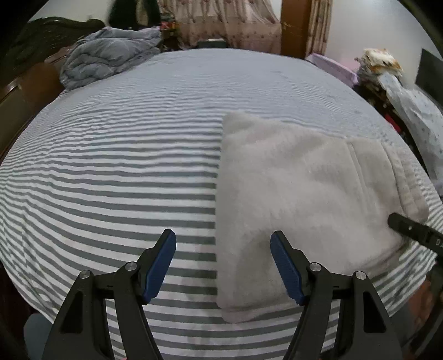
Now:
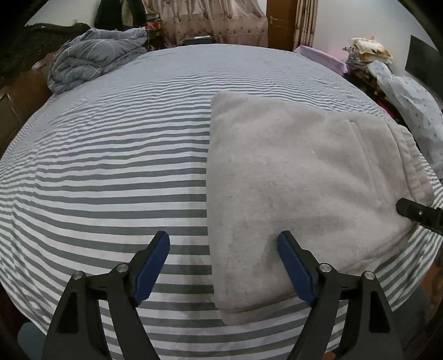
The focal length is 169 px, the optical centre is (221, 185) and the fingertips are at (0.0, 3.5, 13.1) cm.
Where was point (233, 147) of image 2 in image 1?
[242, 166]
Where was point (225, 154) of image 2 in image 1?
[233, 172]
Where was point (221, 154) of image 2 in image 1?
[230, 171]
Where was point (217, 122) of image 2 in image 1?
[227, 141]
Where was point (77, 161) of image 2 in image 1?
[93, 164]
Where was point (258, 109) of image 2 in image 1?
[265, 131]
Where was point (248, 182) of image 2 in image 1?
[253, 198]
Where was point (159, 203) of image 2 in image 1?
[172, 213]
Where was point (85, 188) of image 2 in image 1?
[102, 192]
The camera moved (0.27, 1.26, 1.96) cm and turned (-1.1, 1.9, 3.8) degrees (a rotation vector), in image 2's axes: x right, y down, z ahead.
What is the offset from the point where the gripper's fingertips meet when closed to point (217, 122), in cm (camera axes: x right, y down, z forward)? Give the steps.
Match in image 1: (227, 141)
Lens distortion: too large to triangulate
Estimated depth ≈ 16.7 cm
Right of the camera ≈ -0.5 cm
Down from the camera ≈ -6.5 cm
Offset = (right, down, depth) - fingertips = (-0.5, -6.5, 16.7) - (0.0, 3.5, 13.1) = (-0.5, -10.0, 3.6) cm
Between the fingers? no
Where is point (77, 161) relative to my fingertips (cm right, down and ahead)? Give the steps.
Match in image 1: (93, 164)
Lens distortion: too large to triangulate
Estimated depth ≈ 18.1 cm
Right of the camera ≈ -21.3 cm
Down from the camera ≈ -3.6 cm
Offset = (right, down, depth) - fingertips = (-21.3, -3.6, 18.1) - (0.0, 3.5, 13.1) = (-21.3, -7.1, 5.0) cm
Between the fingers? no
